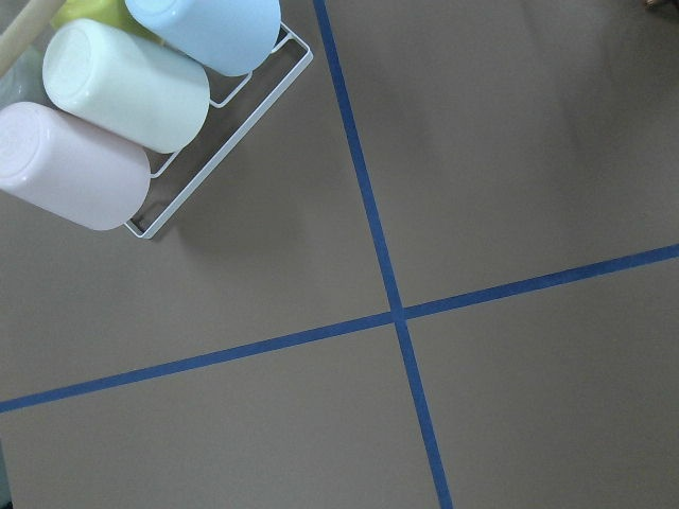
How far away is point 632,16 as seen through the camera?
39.0cm

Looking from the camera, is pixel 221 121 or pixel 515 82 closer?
pixel 515 82

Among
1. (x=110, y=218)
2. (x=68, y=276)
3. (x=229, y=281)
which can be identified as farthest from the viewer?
(x=68, y=276)

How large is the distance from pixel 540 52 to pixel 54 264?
0.47 m

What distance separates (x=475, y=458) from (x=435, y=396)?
2.25 inches

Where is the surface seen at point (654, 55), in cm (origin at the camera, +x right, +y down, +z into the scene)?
(24.7, -15.9, 38.6)

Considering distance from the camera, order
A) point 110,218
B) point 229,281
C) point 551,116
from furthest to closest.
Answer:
point 229,281 → point 551,116 → point 110,218

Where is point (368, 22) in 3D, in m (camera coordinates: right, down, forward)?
(0.025, -0.204, 0.428)

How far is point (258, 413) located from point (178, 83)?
0.27 metres

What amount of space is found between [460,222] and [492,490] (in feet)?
0.70

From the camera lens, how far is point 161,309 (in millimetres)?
446

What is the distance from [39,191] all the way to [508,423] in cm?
37.5

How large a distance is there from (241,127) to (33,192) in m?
0.18

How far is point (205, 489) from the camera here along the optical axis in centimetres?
43.1

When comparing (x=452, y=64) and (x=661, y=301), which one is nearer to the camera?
(x=661, y=301)

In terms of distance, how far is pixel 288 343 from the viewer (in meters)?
0.42

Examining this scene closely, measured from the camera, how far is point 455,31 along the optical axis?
41.5cm

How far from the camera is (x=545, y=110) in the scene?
398 mm

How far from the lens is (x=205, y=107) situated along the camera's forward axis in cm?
35.0

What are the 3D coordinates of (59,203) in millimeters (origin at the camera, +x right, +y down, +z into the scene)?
(-185, -36, 325)

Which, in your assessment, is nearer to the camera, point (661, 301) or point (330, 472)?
point (661, 301)

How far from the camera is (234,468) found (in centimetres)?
42.7

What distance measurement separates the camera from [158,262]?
44.9cm
